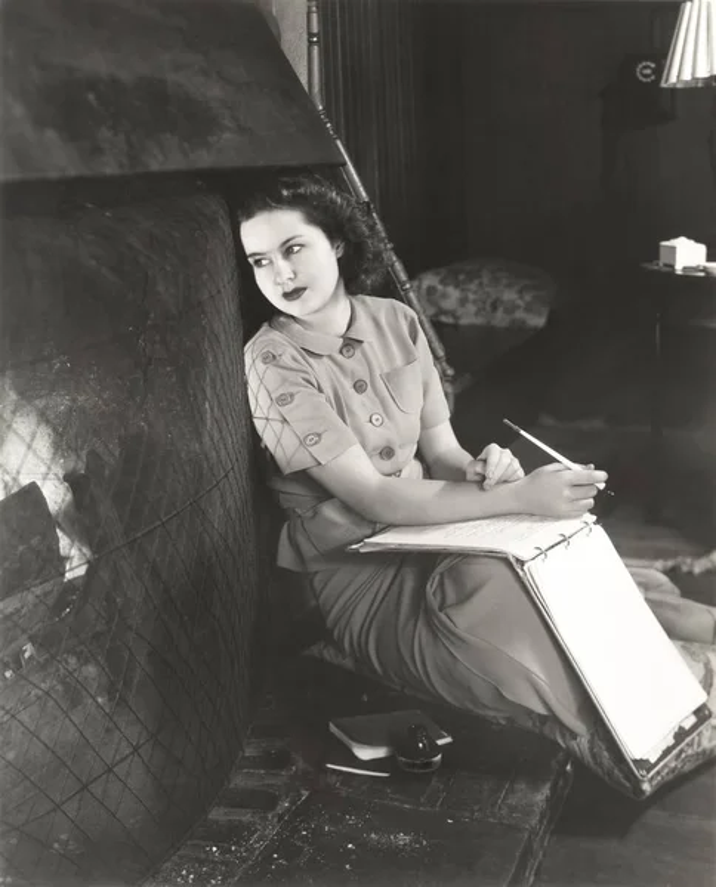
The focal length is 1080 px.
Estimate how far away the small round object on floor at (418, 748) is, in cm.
176.5
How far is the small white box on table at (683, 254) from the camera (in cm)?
336.5
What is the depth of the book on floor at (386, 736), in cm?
183.9
